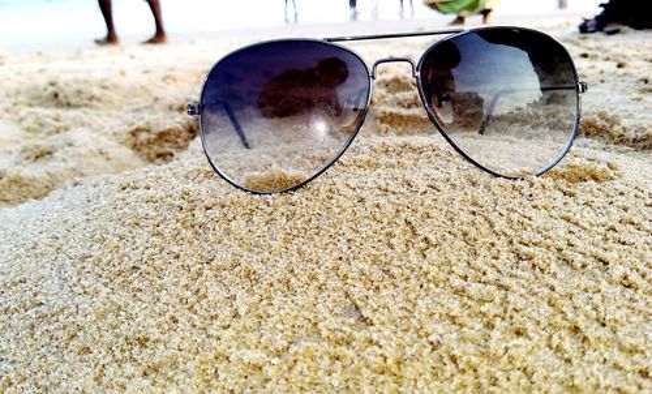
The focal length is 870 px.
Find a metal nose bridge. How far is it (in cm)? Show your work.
Position in the image: (393, 60)
Opposite edges: (372, 65), (415, 64)
Size in pixels = √((415 − 372)² + (65 − 64)²) = 43 px
Real size ≈ 1.6 cm
Distance from the camera = focal length × real size / size in pixels = 870 × 1.6 / 43 = 32.4 cm
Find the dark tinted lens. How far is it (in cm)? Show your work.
Position in the image: (282, 111)
Opposite edges: (206, 153), (365, 65)
Size in pixels = √((365 − 206)² + (153 − 65)²) = 182 px
Real size ≈ 6.8 cm
Distance from the camera = focal length × real size / size in pixels = 870 × 6.8 / 182 = 32.5 cm
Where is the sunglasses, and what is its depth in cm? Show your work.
Position in the image: (333, 102)
Opposite edges: (192, 114), (583, 90)
Size in pixels = √((583 − 192)² + (114 − 90)²) = 392 px
Real size ≈ 14.7 cm
Distance from the camera = focal length × real size / size in pixels = 870 × 14.7 / 392 = 32.6 cm
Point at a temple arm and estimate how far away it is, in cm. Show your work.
Position in the image: (514, 90)
Opposite edges: (483, 118), (575, 85)
Size in pixels = √((575 − 483)² + (118 − 85)²) = 98 px
Real size ≈ 3.7 cm
Distance from the camera = focal length × real size / size in pixels = 870 × 3.7 / 98 = 32.8 cm
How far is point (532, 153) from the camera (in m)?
0.318
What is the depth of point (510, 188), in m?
0.298
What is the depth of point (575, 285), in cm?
25.3
